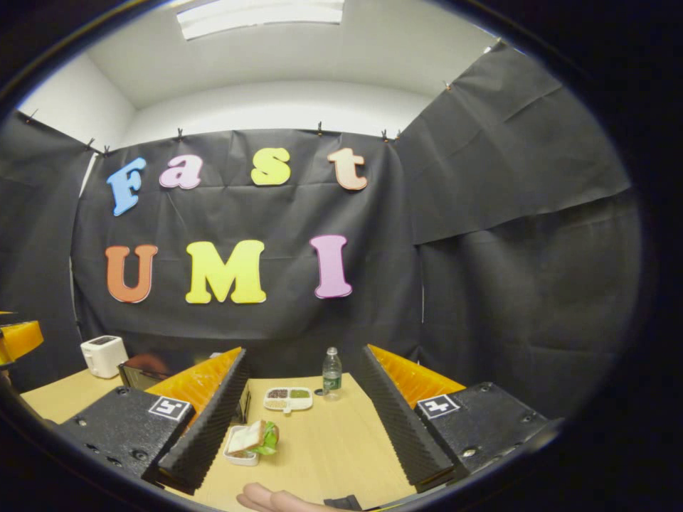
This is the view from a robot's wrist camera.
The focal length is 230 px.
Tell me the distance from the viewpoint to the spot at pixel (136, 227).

Roughly 80.9 cm from the viewpoint.

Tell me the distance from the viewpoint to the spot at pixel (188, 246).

Roughly 91.2 cm from the viewpoint.

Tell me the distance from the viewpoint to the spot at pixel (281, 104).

Roughly 128.0 cm from the viewpoint.

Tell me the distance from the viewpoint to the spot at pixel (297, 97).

Roughly 133.6 cm from the viewpoint.

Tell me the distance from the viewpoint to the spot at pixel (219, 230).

Roughly 98.6 cm from the viewpoint.

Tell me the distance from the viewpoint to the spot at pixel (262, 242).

Roughly 104.2 cm from the viewpoint.

